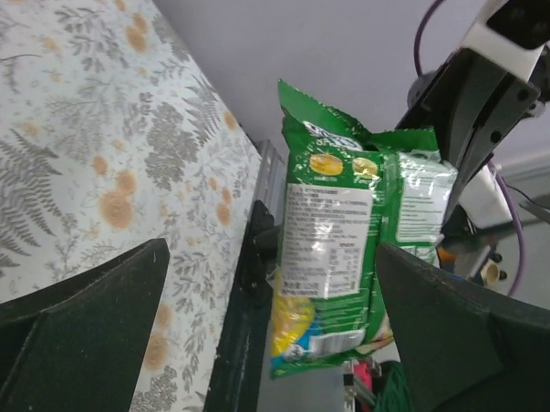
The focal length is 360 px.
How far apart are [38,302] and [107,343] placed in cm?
2.4

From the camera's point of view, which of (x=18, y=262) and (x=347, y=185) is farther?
(x=18, y=262)

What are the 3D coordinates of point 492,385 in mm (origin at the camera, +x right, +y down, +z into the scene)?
(43, 35, 70)

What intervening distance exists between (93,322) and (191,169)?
49.8cm

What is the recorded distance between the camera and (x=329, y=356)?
0.198 meters

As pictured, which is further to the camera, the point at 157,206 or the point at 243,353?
the point at 243,353

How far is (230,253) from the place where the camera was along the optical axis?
1.981ft

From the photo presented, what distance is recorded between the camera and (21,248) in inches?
12.53

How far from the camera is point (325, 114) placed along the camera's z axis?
206mm

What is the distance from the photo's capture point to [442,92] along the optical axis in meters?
0.263

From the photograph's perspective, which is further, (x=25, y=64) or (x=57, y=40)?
(x=57, y=40)

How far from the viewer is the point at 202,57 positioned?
70.9 centimetres

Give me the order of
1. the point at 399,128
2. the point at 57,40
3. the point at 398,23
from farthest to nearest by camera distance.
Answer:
1. the point at 398,23
2. the point at 57,40
3. the point at 399,128

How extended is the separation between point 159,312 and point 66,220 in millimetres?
156

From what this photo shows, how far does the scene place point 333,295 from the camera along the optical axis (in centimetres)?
19.0

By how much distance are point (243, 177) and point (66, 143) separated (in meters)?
0.367

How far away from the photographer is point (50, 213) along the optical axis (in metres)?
0.350

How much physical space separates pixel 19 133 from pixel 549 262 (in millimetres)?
2350

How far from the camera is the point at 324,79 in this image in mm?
732

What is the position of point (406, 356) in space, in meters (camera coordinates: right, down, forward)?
(0.042, 0.049, 0.115)

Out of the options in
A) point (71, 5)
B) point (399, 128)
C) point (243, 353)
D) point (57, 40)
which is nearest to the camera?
point (399, 128)

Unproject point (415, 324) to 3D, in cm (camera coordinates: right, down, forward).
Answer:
(4.3, 3.6, 10.8)

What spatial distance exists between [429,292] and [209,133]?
59.2 cm
